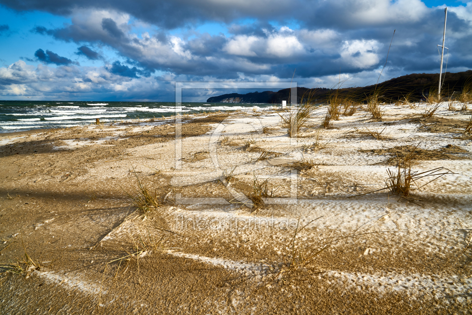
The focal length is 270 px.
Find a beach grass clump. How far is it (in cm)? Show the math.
Pixel: (304, 258)
Edge pixels: (272, 276), (384, 232)
Apparent size = √((384 - 272)² + (276 - 232)²) = 120 px
Real size ≈ 69.8 cm
Distance = focal length × real size / apparent size = 270 × 69.8 / 120 = 157.1 cm
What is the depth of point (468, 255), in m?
1.520
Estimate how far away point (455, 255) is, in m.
1.529
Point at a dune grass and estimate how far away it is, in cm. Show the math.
Pixel: (408, 177)
Edge pixels: (350, 196), (444, 167)
Apparent size = √((444 - 350)² + (196 - 167)²) = 98 px
Real size ≈ 68.8 cm
Distance = focal length × real size / apparent size = 270 × 68.8 / 98 = 189.6 cm
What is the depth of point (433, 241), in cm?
159.4
